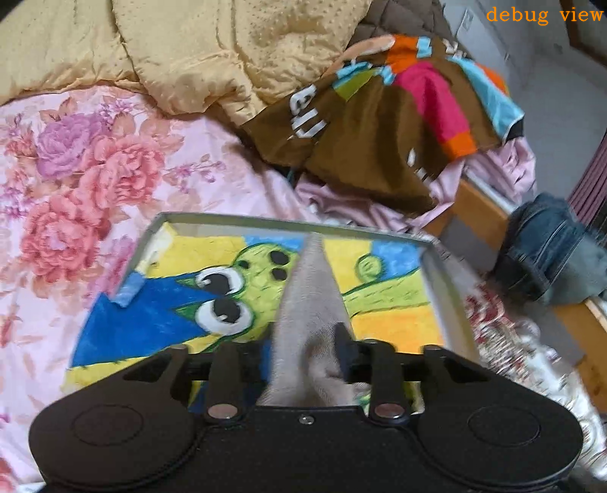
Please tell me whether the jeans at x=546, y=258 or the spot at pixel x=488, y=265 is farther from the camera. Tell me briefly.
The spot at pixel x=488, y=265, it's more distant.
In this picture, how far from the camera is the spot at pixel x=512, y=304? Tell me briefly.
The spot at pixel x=512, y=304 sits about 31.3cm away.
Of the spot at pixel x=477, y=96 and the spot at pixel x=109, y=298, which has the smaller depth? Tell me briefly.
The spot at pixel x=109, y=298 is in front.
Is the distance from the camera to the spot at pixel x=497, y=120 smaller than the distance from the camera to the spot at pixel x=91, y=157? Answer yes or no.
No.
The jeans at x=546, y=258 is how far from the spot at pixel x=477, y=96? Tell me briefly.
They're about 30.0cm apart.
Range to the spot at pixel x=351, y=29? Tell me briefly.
Roughly 43.1cm from the viewpoint.
